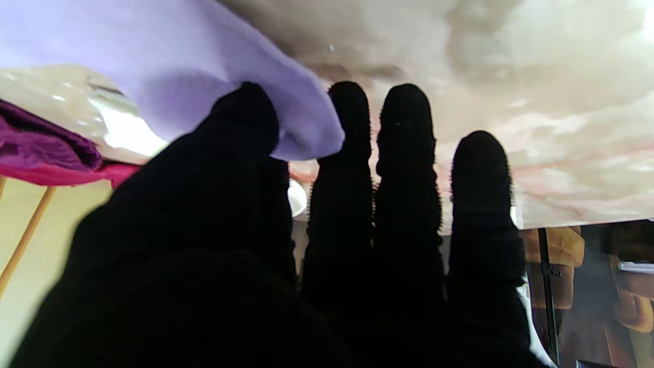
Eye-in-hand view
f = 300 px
Relative to the camera, point (592, 70) sits at a depth of 3.9 inches.
Relative to the camera, point (480, 154) sits at a depth of 3.9 inches.
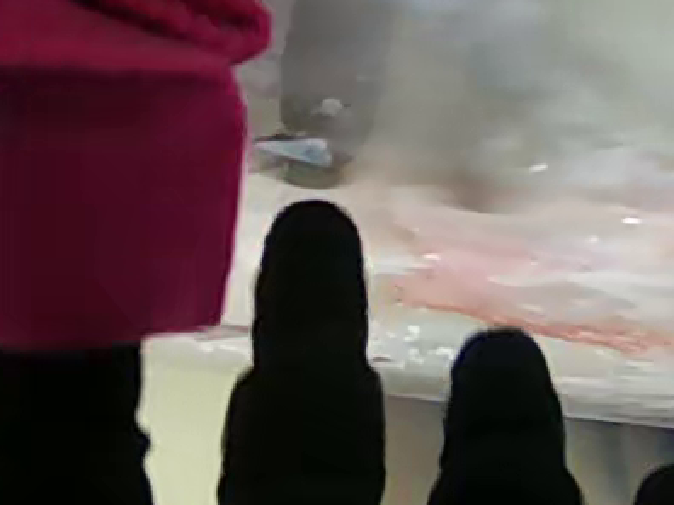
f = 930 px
Relative to the camera, point (332, 187) sits at a depth of 7.1 inches.
Relative to the camera, point (615, 80) sits at a depth of 4.7 inches.
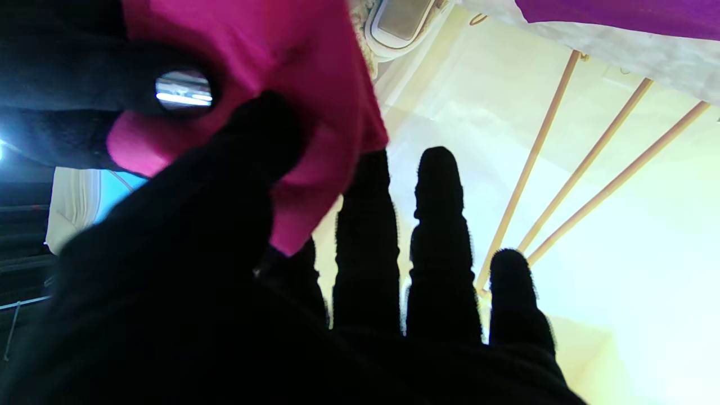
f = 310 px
Relative to the camera, point (708, 296) sits at a depth of 14.3 inches.
Relative to the camera, point (494, 221) sits at a depth of 19.4 inches.
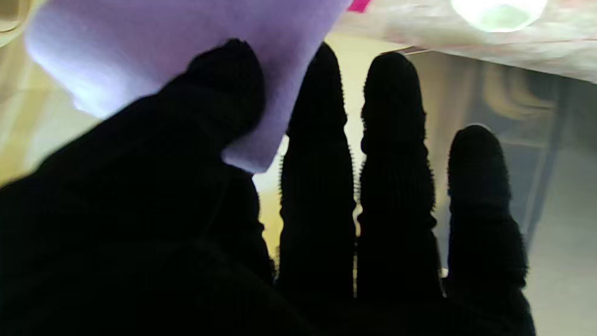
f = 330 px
Relative to the camera, point (495, 234) sits at a depth of 4.0 inches.
Relative to the camera, point (396, 24) sits at a depth of 16.8 inches.
